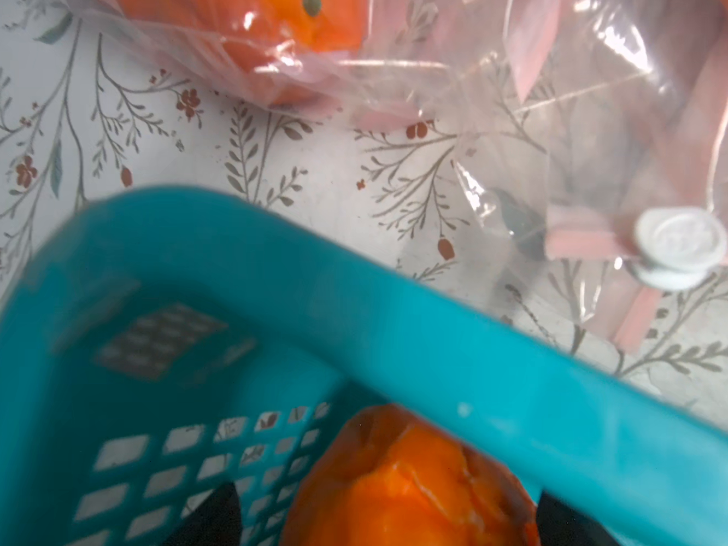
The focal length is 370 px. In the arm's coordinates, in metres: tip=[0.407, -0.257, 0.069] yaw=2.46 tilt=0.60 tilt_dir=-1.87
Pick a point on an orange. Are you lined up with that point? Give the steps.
Orange: pixel (406, 532)
Where the gripper would land if lowered vertically: (387, 499)
Offset right in the picture ≈ 0.008 m
Offset up in the picture ≈ 0.000 m
Picture right, in the arm's axes = (cos(yaw), sin(yaw)) = (cos(2.46), sin(2.46)) = (-0.777, 0.630)
Picture up, in the arm's axes = (-sin(yaw), cos(yaw)) = (-0.630, -0.777)
Move = offset right × picture right + offset up × picture up = 0.008 × (-0.777, 0.630) + 0.000 × (-0.630, -0.777) = (-0.006, 0.005) m
New position = tip + move = (0.407, -0.257) + (-0.006, 0.005) = (0.401, -0.252) m
Distance to move = √((-0.006)² + 0.005²) = 0.008 m
Lined up (within 0.02 m)? 0.008 < 0.02, so yes
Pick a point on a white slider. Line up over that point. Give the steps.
White slider: pixel (679, 241)
Where the gripper would land if lowered vertically: (387, 499)
Offset right in the picture ≈ 0.065 m
Offset up in the picture ≈ 0.058 m
Picture right, in the arm's axes = (cos(yaw), sin(yaw)) = (cos(2.46), sin(2.46)) = (-0.777, 0.630)
Picture up, in the arm's axes = (-sin(yaw), cos(yaw)) = (-0.630, -0.777)
Move = offset right × picture right + offset up × picture up = 0.065 × (-0.777, 0.630) + 0.058 × (-0.630, -0.777) = (-0.087, -0.004) m
New position = tip + move = (0.407, -0.257) + (-0.087, -0.004) = (0.320, -0.261) m
Distance to move = √((-0.087)² + (-0.004)²) = 0.087 m
Lined up before the move (within 0.02 m)? 0.087 ≥ 0.02, so no
